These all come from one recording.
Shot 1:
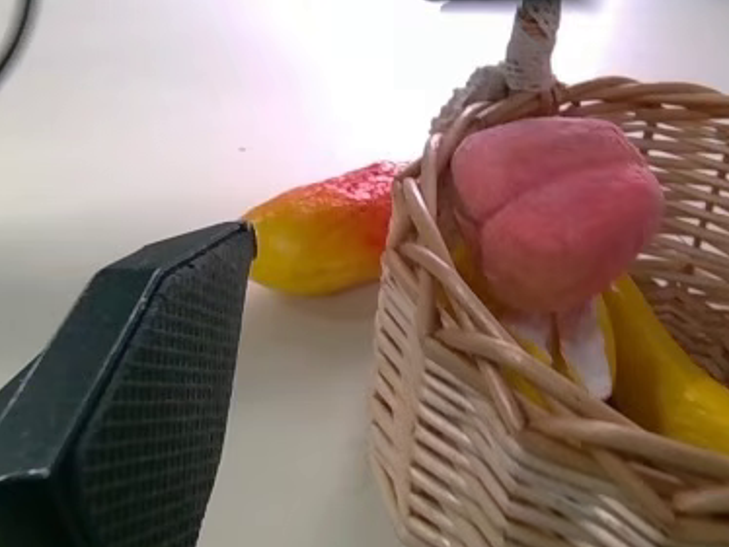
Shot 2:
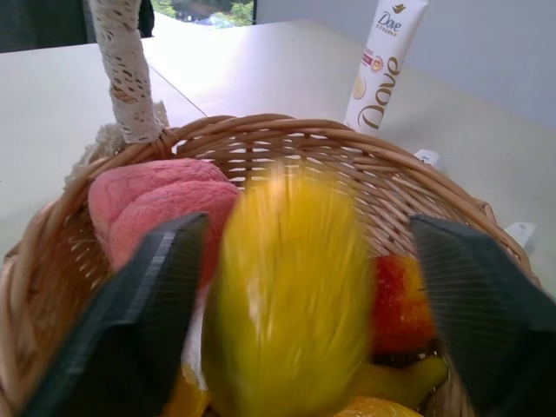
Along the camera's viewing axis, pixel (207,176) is 0.153 m out.
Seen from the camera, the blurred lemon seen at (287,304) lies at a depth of 0.081 m.
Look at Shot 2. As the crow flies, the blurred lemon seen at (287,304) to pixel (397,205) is 0.153 m.
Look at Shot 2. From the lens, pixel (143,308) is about 0.060 m away.
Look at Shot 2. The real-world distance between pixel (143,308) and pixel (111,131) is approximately 0.133 m.
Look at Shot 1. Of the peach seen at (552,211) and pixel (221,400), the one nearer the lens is pixel (221,400).
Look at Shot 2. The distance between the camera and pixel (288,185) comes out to 0.102 m.
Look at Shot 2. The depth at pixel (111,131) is 0.168 m.
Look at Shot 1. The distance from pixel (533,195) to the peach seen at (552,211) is 0.008 m.
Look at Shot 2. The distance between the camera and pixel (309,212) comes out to 0.096 m.
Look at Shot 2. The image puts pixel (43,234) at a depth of 0.125 m.
